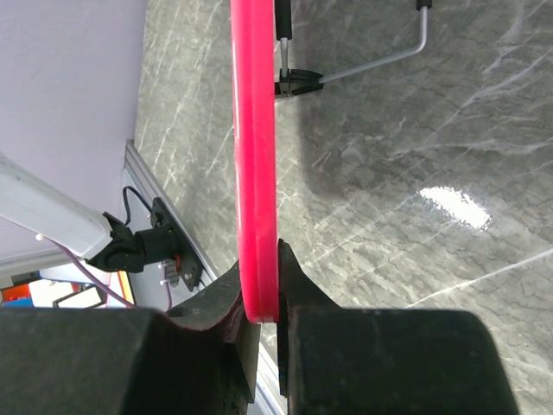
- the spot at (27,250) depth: 0.77 m
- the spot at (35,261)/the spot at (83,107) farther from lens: the spot at (35,261)
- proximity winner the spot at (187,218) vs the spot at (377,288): the spot at (377,288)
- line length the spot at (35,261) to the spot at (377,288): 0.81 m
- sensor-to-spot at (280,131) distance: 0.37 m
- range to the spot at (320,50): 0.32 m
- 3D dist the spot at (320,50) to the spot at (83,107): 0.56 m
